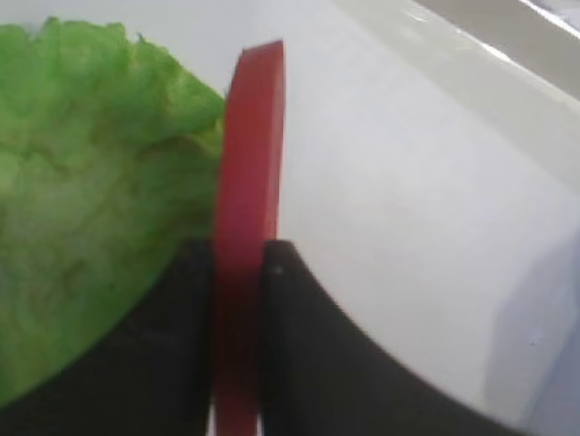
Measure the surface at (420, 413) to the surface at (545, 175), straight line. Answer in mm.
185 mm
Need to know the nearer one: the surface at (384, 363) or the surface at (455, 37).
The surface at (384, 363)
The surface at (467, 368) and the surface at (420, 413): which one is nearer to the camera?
The surface at (420, 413)
